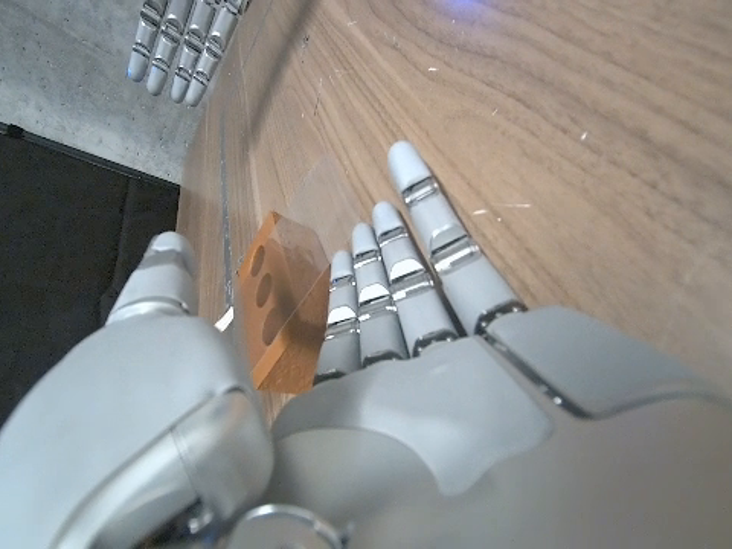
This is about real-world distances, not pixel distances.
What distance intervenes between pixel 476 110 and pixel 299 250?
107 mm

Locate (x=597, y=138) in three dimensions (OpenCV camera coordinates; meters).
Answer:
(0.078, -0.043, 0.126)

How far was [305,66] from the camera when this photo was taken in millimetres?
358

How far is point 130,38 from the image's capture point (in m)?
0.692

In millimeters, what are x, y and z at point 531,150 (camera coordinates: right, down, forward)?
(64, -45, 142)

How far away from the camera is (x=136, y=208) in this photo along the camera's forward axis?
0.725m

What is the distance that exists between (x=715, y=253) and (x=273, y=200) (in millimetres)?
297

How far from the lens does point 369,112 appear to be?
239mm

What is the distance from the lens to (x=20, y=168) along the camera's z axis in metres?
0.606

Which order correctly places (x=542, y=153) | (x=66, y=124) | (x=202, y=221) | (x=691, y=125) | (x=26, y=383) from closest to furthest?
(x=691, y=125), (x=542, y=153), (x=26, y=383), (x=202, y=221), (x=66, y=124)

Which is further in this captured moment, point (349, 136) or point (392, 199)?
point (349, 136)

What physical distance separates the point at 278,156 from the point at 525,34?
0.249 metres

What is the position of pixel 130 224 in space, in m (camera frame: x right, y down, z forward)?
(-0.508, -0.098, 0.681)

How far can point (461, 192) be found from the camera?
161 mm

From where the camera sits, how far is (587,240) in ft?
0.391

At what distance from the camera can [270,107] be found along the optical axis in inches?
16.21

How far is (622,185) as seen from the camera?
0.382 feet

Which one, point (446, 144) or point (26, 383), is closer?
point (446, 144)

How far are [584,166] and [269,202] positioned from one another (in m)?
0.271

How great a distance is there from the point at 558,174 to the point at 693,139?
0.033 metres

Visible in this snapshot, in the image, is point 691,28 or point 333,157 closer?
point 691,28

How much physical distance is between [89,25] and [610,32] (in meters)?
0.925

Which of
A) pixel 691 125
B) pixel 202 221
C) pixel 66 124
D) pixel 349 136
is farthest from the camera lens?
pixel 66 124
